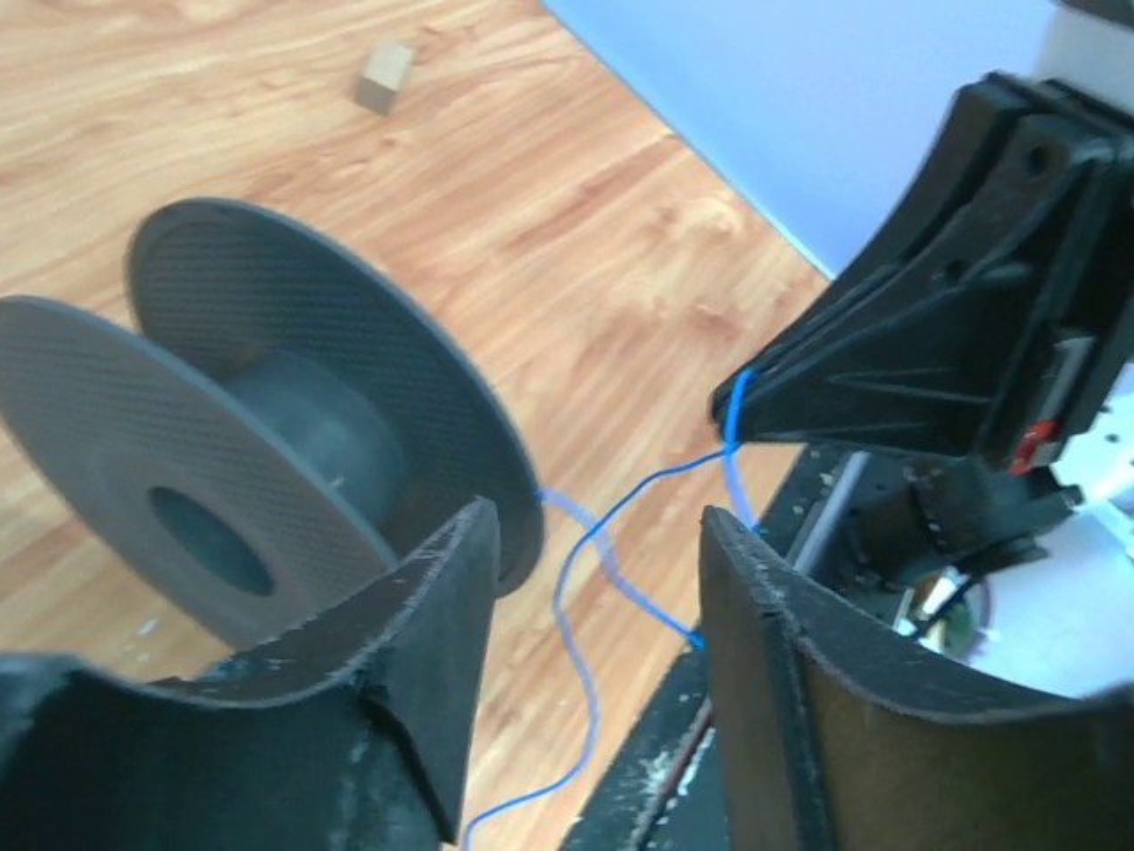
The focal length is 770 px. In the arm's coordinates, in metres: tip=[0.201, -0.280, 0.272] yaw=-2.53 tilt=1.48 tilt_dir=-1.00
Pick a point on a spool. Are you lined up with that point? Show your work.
Spool: at (263, 438)
Spot straight below the gripper: (354, 754)
Gap right in the image ~ -0.065 m
Gap up in the image ~ 0.038 m
Image right, in the arm's axes = (cos(yaw), sin(yaw)) = (cos(-2.53), sin(-2.53)) = (-0.819, -0.574)
Image up, in the arm's axes = (-sin(yaw), cos(yaw)) = (0.574, -0.819)
Move = gap right * image right + gap up * image up = -0.065 * (-0.819, -0.574) + 0.038 * (0.574, -0.819) = (0.075, 0.006) m
Target = tip + move = (0.201, -0.280) + (0.075, 0.006) = (0.276, -0.274) m
Length of the move = sqrt(0.075**2 + 0.006**2) = 0.075 m
Lined up (within 0.02 m)? 0.075 >= 0.02, so no
